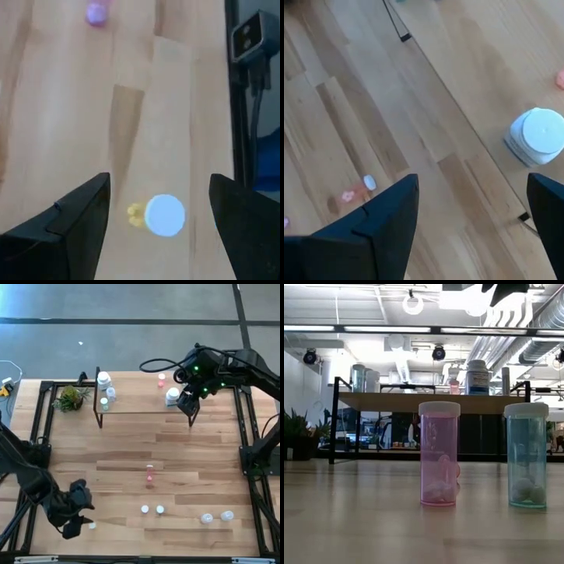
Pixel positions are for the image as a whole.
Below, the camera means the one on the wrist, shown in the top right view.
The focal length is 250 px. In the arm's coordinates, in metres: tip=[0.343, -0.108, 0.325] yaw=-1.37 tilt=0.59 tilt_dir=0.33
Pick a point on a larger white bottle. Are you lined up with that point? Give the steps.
Larger white bottle: at (540, 134)
Where the gripper would land: (476, 194)
Gap right in the picture: about 0.054 m
Gap up in the picture: about 0.046 m
Picture right, in the arm's axes = (cos(yaw), sin(yaw)) = (cos(-1.37), sin(-1.37)) = (0.199, -0.980)
Picture up, in the arm's axes = (-sin(yaw), cos(yaw)) = (0.980, 0.199)
Move = gap right * picture right + gap up * picture up = 0.054 * (0.199, -0.980) + 0.046 * (0.980, 0.199) = (0.056, -0.044) m
Target = tip + move = (0.343, -0.108) + (0.056, -0.044) = (0.399, -0.152) m
Length of the move = sqrt(0.056^2 + (-0.044)^2) = 0.071 m
Lined up (within 0.02 m)? 0.071 >= 0.02, so no
